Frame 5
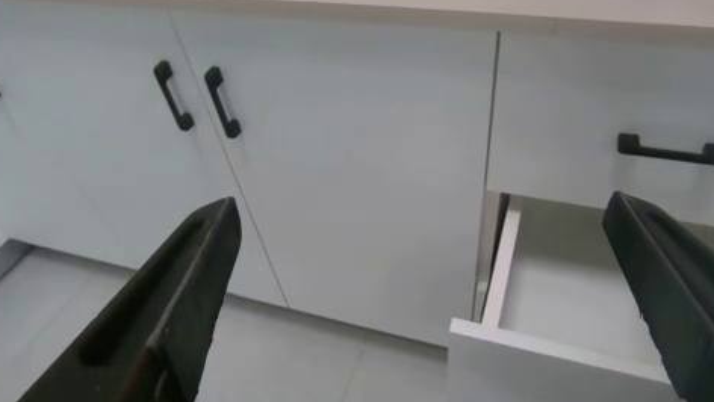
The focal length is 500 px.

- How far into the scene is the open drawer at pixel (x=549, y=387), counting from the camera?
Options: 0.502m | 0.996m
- 0.502m
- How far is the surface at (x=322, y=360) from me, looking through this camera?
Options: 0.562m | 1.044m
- 1.044m
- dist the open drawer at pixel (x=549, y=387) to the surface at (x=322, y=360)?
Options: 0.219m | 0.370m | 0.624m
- 0.624m
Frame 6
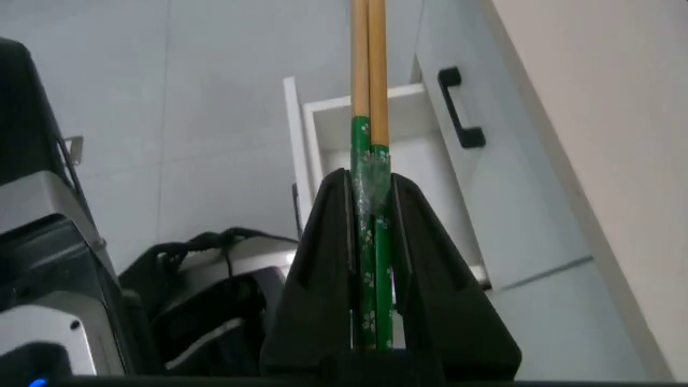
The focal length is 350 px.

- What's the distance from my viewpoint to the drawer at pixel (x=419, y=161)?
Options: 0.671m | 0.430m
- 0.671m
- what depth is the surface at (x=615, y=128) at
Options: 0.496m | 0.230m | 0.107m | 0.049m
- 0.230m
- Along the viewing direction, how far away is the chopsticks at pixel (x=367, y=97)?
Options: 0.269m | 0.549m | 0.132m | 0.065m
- 0.132m
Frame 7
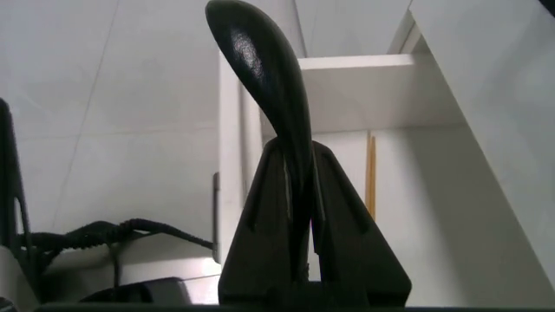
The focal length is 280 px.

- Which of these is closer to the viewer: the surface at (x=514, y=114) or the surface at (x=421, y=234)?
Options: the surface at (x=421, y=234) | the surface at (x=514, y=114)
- the surface at (x=514, y=114)
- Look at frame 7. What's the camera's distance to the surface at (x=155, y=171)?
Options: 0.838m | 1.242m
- 0.838m
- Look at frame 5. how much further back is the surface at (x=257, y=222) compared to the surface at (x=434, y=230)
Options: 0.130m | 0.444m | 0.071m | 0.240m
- 0.130m
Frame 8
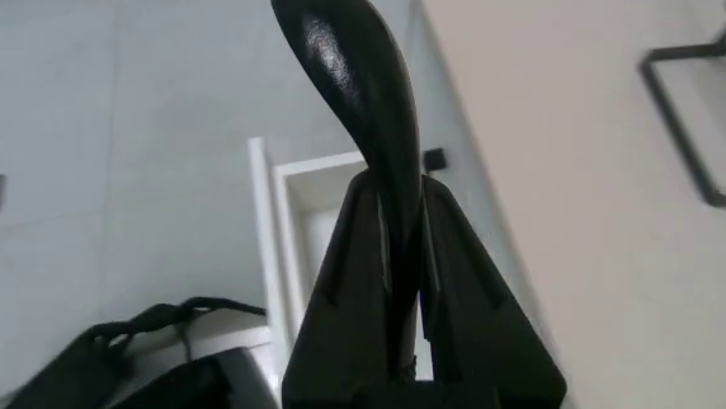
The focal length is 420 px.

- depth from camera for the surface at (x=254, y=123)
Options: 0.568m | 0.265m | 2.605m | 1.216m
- 1.216m
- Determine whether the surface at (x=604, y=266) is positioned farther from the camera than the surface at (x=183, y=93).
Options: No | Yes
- No
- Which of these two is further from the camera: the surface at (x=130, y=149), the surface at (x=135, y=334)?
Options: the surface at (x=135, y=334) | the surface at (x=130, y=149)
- the surface at (x=130, y=149)
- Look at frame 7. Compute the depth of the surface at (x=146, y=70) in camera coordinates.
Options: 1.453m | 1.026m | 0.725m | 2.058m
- 1.026m
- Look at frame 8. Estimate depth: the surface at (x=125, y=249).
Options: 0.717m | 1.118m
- 1.118m
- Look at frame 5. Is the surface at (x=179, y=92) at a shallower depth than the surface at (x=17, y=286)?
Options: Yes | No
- Yes
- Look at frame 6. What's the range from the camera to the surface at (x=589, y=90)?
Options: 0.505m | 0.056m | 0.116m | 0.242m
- 0.242m
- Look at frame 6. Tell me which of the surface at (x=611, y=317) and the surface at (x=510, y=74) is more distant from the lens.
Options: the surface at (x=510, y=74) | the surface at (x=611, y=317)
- the surface at (x=510, y=74)
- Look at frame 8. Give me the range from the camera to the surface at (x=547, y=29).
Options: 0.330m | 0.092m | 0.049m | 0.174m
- 0.330m
